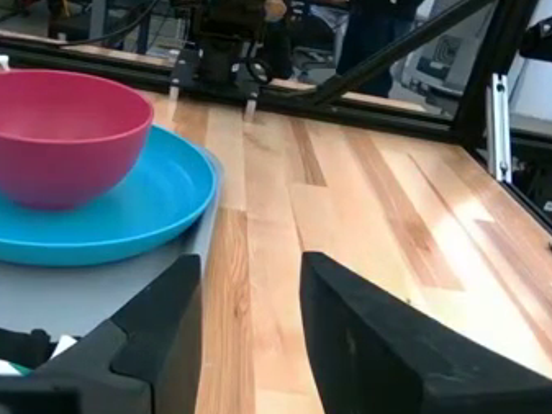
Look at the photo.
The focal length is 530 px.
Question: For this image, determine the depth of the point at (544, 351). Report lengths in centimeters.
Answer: 40 cm from the camera.

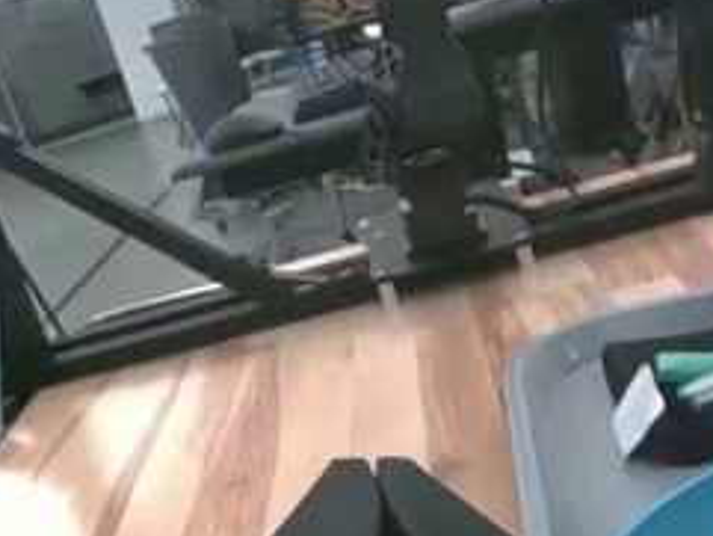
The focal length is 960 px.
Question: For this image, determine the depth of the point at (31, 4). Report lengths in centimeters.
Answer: 475 cm from the camera.

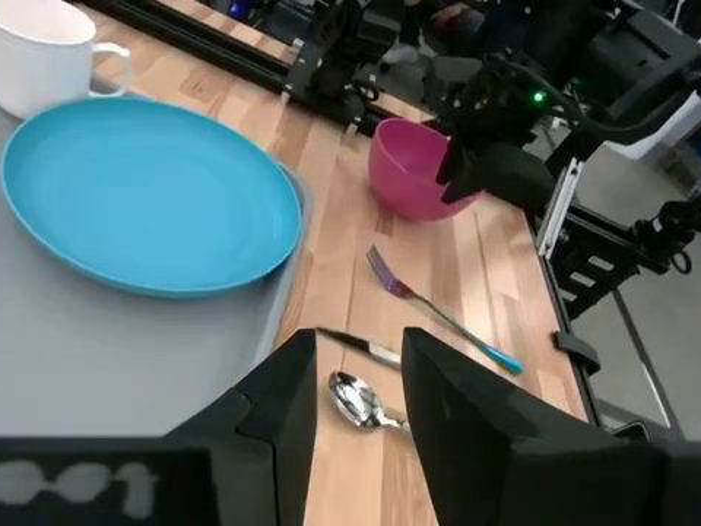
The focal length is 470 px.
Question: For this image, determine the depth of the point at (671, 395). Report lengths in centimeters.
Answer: 221 cm from the camera.

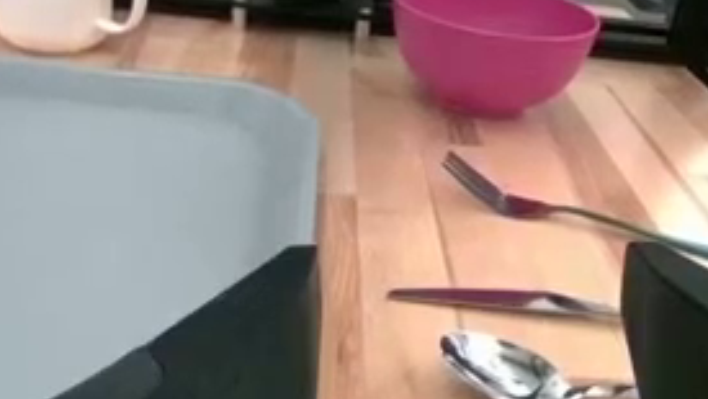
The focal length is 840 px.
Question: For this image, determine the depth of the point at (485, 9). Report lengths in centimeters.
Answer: 65 cm from the camera.

